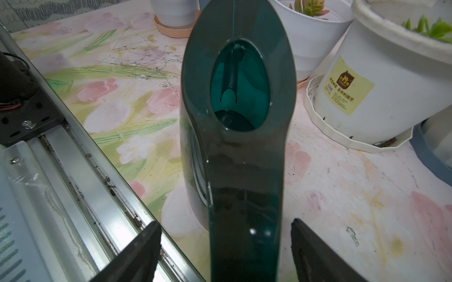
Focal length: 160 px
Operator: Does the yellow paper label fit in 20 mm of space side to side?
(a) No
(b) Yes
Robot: (a)
